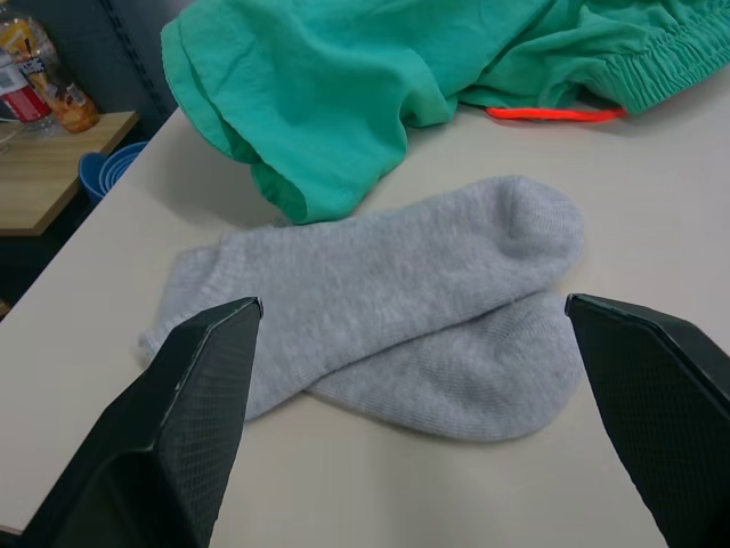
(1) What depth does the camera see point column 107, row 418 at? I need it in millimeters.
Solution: 60 mm
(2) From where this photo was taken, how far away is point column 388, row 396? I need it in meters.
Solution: 0.168 m
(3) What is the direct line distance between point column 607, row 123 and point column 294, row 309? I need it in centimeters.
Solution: 22.0 cm
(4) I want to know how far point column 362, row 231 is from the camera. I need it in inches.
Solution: 9.0 in
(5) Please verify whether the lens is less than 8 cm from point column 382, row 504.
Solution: No
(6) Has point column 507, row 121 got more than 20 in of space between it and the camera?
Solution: No
